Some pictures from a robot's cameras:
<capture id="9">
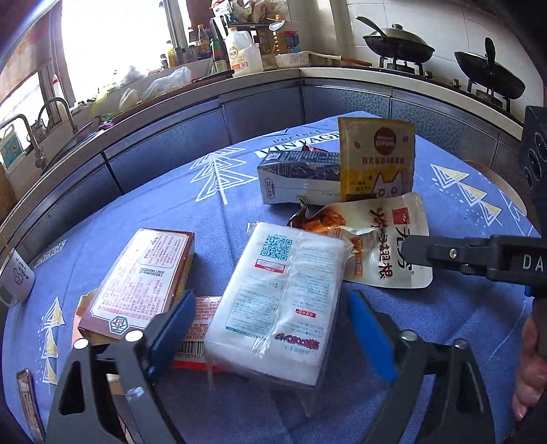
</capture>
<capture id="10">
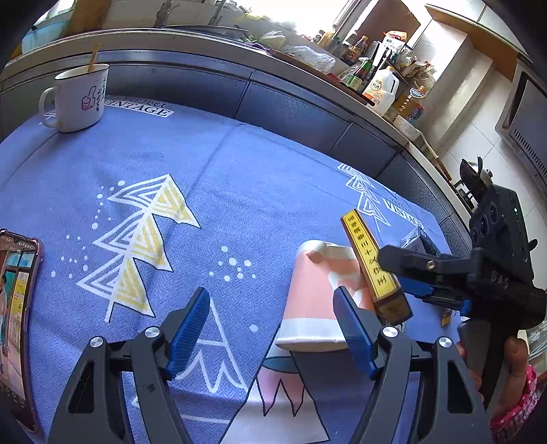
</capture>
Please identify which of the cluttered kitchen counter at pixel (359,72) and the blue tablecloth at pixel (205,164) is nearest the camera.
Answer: The blue tablecloth
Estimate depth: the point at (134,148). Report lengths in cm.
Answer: About 19.8 cm
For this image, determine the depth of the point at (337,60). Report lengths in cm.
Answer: About 81.1 cm
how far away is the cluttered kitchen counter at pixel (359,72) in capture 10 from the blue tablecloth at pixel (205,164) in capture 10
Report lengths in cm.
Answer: About 104.2 cm
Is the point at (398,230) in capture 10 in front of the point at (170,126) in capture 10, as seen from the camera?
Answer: No
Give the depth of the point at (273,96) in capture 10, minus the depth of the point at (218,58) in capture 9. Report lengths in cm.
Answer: -24.7 cm
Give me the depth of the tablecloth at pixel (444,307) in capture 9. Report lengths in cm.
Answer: About 11.8 cm
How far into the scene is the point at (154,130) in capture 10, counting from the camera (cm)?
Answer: About 23.2 cm
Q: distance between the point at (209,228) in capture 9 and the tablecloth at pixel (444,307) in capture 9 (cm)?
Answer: About 23.9 cm
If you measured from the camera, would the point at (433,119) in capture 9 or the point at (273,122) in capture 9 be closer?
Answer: The point at (433,119) in capture 9
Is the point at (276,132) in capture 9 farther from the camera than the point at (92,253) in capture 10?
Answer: Yes
